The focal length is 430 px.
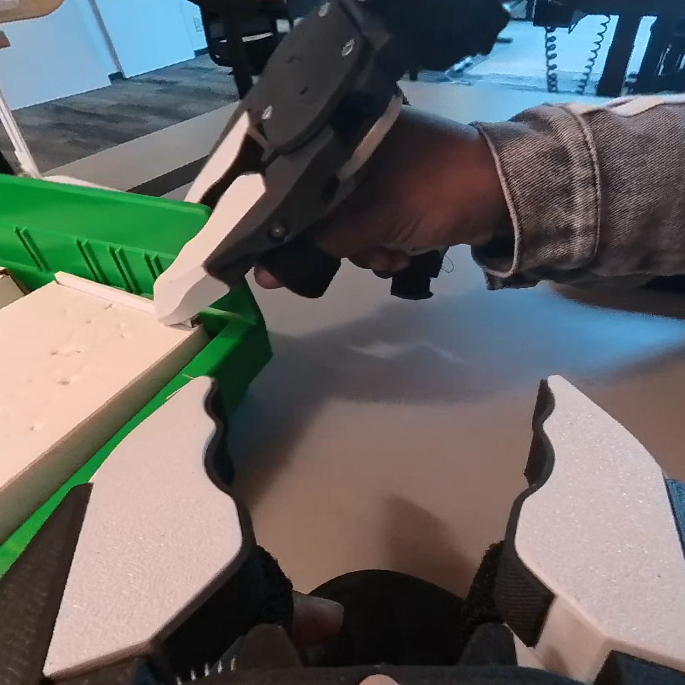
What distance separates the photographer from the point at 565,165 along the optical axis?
0.653ft

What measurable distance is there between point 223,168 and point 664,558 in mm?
214

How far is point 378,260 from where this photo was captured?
0.746ft

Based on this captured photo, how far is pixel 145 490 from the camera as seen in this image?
0.275 feet

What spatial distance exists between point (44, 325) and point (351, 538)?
182mm

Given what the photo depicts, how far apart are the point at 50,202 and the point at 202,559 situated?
23.3 centimetres

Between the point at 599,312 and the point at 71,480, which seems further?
the point at 599,312

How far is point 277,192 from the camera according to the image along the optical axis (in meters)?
0.17

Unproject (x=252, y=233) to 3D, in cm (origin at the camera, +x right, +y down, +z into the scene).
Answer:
(-3.1, -3.7, 17.0)

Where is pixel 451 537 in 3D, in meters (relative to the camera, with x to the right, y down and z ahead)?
(0.048, 0.085, 0.174)

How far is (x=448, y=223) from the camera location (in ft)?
0.67

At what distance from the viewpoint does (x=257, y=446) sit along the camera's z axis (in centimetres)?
22.7

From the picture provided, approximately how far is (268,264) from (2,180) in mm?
155

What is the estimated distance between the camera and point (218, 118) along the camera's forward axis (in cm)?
72.8

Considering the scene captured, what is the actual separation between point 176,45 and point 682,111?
19.403 ft

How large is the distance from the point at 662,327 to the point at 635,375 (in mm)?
53

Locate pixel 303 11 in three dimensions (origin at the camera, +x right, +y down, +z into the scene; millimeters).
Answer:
(-161, -1552, 2382)

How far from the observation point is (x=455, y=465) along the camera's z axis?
20.2 cm

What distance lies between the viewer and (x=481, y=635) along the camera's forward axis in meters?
0.05
